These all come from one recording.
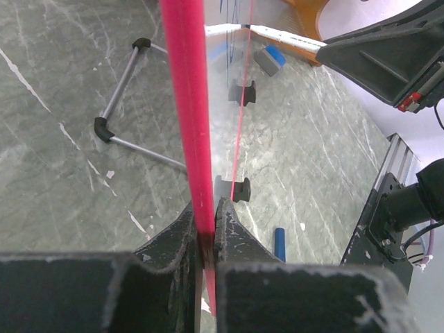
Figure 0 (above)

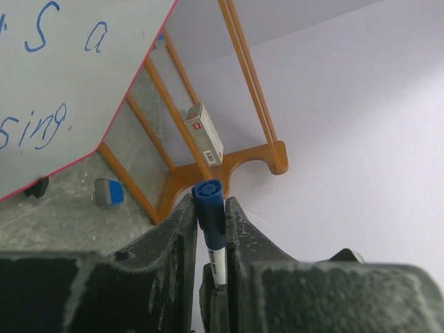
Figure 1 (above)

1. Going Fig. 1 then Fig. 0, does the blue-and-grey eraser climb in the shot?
yes
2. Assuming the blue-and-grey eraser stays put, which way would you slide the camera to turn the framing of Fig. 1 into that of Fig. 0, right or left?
left
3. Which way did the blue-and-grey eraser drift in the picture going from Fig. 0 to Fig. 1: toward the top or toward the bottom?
toward the bottom
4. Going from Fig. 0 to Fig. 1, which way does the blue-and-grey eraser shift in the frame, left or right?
left
